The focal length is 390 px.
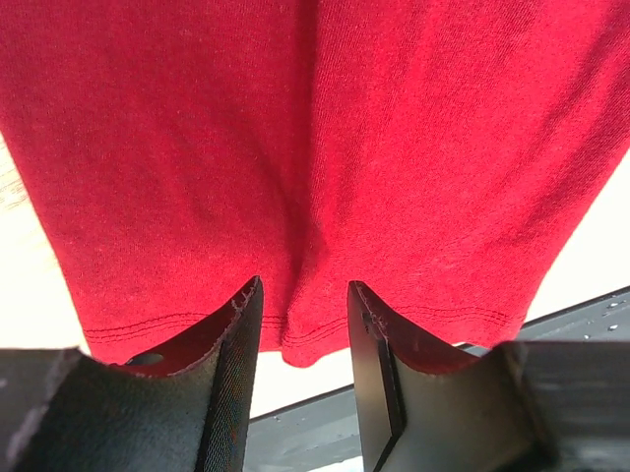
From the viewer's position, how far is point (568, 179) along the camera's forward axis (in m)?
0.16

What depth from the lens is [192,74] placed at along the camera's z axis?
117 mm

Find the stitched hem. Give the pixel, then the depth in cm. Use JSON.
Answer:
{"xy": [149, 325], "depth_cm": 18.3}

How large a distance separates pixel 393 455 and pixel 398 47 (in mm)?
112

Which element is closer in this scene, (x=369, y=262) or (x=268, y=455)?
(x=369, y=262)

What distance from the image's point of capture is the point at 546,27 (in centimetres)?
12.1

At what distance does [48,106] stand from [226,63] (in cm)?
5.7

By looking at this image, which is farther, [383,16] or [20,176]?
[20,176]

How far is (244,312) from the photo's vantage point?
0.11 m

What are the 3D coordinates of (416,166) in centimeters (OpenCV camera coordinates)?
(3.9, -2.8, 15.0)

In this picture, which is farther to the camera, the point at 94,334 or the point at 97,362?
the point at 94,334

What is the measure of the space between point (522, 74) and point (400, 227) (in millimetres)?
71

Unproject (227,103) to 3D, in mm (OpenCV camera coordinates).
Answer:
(-29, -44, 125)

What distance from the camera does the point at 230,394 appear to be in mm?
84

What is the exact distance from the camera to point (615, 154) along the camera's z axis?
0.488 ft

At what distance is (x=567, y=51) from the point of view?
0.418 ft

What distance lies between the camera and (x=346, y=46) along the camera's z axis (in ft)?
0.38
